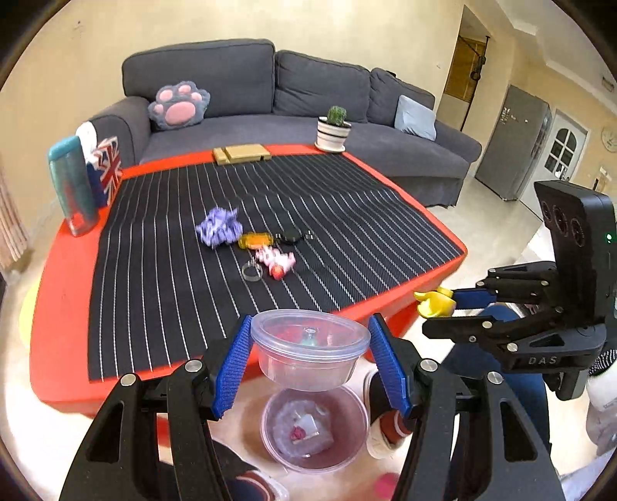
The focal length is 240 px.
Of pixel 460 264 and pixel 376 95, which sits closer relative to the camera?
pixel 460 264

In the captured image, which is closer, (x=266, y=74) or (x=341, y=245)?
(x=341, y=245)

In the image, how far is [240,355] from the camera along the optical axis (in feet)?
0.305

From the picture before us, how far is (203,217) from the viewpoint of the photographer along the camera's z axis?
323 mm

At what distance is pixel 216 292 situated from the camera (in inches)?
9.40

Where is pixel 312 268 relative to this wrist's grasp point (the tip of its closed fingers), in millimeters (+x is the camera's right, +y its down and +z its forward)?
(2, -26, 159)

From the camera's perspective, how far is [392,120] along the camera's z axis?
138.1 centimetres

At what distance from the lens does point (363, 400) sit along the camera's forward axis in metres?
0.604

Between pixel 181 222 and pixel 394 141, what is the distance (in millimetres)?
1126

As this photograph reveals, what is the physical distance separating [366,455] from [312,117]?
150.6cm

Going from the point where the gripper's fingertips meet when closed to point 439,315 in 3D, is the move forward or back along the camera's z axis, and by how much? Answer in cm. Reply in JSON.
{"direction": "forward", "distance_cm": 2.2}

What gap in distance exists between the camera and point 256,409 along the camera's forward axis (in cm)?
53.7

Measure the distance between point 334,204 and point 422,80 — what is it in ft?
7.593

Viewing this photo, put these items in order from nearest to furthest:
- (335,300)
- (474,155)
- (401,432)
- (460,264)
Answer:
(335,300) < (460,264) < (401,432) < (474,155)

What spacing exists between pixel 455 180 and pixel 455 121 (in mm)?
2201

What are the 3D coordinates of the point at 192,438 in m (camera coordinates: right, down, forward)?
(-0.031, 0.047, 0.043)

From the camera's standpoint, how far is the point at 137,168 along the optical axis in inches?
16.46

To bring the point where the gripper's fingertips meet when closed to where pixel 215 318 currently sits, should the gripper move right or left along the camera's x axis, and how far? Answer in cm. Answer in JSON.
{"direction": "left", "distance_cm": 9.4}

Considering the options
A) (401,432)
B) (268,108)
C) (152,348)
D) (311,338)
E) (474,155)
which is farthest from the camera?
(474,155)

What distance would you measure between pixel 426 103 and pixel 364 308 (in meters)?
1.978

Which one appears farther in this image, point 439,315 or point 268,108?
point 268,108

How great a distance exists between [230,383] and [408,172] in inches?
51.90

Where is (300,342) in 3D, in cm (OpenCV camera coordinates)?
(-0.5, 3.7, 10.4)

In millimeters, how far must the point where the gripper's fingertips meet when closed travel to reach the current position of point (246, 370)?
110

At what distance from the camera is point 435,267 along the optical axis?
13.14 inches

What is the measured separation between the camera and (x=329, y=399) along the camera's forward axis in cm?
49.0

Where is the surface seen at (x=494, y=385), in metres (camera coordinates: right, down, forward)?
(0.063, 0.042, 0.054)
